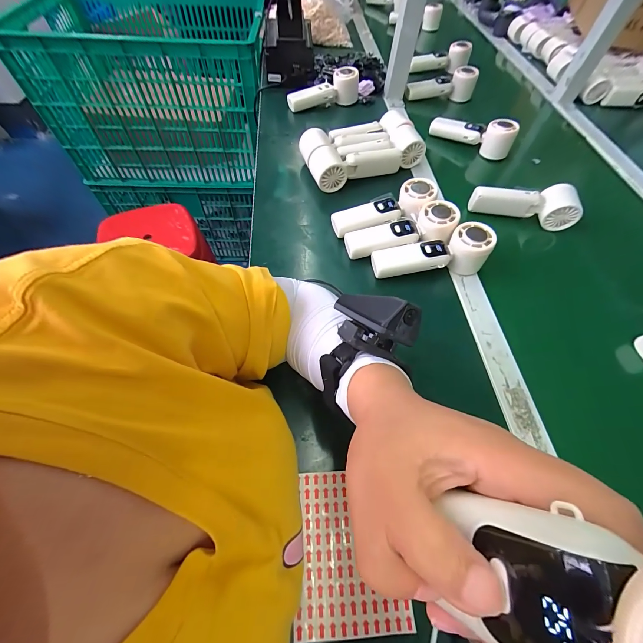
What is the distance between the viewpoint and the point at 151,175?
1052 millimetres

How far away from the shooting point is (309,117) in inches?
27.37

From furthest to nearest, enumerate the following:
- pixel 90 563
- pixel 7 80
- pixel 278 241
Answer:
pixel 7 80
pixel 278 241
pixel 90 563

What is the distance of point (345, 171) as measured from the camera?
1.698 ft

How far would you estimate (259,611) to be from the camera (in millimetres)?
183

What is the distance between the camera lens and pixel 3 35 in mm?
709

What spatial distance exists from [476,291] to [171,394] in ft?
1.34

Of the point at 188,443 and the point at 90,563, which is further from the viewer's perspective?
the point at 188,443

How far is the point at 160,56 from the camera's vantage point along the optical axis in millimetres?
760

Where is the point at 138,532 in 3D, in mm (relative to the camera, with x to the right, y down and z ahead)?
(-99, 114, 159)

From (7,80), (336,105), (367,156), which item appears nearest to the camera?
(367,156)

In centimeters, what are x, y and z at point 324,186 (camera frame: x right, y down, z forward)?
(0.5, -23.7, 51.7)

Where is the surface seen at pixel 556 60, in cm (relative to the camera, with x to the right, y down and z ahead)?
(61.7, -68.3, 77.1)

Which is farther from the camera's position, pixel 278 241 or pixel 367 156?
pixel 367 156

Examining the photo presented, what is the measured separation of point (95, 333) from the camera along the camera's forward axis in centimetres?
16.1

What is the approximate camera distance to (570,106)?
738 millimetres

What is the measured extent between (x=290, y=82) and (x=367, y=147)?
0.38 metres

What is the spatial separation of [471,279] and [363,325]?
312 mm

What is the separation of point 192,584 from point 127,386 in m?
0.12

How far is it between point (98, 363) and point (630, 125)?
1.23 meters

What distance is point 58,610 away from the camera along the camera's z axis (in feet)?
0.41

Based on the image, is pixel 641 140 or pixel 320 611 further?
pixel 641 140

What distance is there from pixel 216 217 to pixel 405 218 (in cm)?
98.9
